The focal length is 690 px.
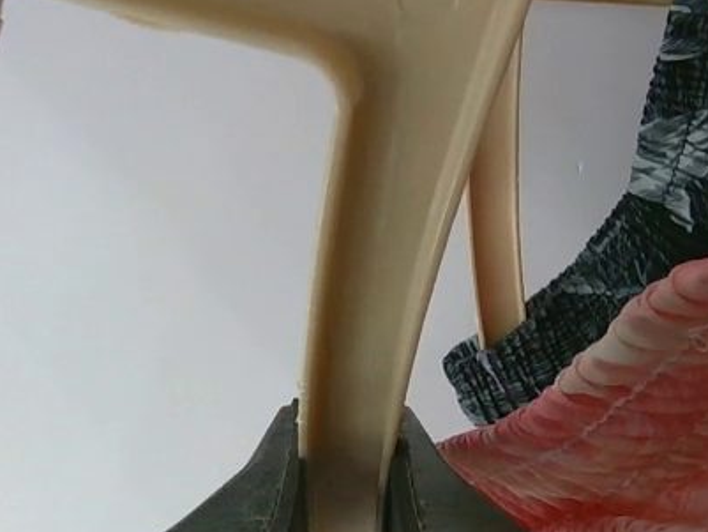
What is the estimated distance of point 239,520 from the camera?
82 millimetres

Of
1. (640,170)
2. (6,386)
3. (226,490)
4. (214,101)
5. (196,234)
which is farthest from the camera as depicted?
(6,386)

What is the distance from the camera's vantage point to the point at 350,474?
0.114 metres

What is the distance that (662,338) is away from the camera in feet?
0.493

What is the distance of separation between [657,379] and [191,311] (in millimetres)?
297

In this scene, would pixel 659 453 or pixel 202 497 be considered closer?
pixel 659 453

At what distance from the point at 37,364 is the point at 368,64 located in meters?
0.403

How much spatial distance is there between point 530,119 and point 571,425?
0.700ft

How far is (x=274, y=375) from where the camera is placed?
1.377 ft

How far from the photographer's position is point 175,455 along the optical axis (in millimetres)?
459

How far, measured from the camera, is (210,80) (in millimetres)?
335

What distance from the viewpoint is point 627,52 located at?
31.9 centimetres

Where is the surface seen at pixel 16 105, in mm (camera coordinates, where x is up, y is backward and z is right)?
(78, -346, -166)

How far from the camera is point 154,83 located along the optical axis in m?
0.337

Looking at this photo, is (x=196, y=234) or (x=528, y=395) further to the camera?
(x=196, y=234)

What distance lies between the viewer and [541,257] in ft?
1.222

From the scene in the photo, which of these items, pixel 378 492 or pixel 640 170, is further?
pixel 640 170

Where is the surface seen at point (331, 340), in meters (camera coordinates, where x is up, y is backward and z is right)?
(-0.011, -0.102, -0.003)

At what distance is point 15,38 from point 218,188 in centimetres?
11.4

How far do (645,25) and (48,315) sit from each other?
0.352 meters

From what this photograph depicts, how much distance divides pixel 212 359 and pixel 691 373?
1.024 ft

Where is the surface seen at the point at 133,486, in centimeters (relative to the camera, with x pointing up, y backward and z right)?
(-15.7, -47.8, -15.7)

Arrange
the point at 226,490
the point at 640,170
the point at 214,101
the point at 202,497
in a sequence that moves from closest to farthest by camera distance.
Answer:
1. the point at 226,490
2. the point at 640,170
3. the point at 214,101
4. the point at 202,497
